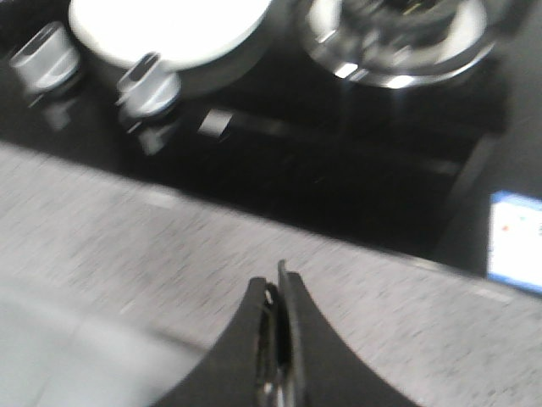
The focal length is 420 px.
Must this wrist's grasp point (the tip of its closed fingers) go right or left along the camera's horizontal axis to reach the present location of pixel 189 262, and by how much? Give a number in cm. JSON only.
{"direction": "left", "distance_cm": 5.5}

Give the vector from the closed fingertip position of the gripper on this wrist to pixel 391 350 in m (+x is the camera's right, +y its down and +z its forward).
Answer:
(0.068, 0.059, 0.126)

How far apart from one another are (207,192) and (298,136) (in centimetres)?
8.5

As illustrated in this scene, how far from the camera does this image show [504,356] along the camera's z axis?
23.9 centimetres

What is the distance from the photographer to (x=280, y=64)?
1.223 ft

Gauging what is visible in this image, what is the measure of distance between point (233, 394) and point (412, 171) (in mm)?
269

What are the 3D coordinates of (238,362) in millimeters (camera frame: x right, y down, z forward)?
(-5, 30, 74)

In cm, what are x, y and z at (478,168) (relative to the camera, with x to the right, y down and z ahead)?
(15.2, -1.8, 30.4)

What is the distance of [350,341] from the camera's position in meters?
0.246

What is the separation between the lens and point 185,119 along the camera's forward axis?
0.340 m

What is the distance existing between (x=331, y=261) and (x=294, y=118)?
0.410ft

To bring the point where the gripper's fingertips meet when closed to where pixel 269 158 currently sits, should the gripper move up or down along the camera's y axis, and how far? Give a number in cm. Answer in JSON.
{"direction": "up", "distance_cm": 5.9}

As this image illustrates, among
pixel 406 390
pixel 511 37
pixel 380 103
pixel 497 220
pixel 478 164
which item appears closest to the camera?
pixel 406 390

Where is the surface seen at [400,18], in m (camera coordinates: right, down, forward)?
(0.112, -0.148, 0.354)

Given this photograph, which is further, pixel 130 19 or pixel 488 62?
pixel 130 19

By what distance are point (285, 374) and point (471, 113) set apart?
306 mm

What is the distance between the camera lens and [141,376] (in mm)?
240

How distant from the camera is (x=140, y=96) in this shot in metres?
0.317

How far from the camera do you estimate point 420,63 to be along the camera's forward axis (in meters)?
0.353

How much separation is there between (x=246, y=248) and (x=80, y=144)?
0.529 feet

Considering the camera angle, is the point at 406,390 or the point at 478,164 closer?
the point at 406,390

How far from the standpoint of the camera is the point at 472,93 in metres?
0.347

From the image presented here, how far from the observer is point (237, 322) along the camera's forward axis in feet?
0.290

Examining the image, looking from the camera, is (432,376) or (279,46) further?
(279,46)

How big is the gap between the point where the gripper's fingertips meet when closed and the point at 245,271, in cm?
15.7

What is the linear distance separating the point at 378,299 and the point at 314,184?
0.091 meters

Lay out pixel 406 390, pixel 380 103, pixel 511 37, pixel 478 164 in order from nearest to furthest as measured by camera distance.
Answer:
pixel 406 390
pixel 478 164
pixel 380 103
pixel 511 37
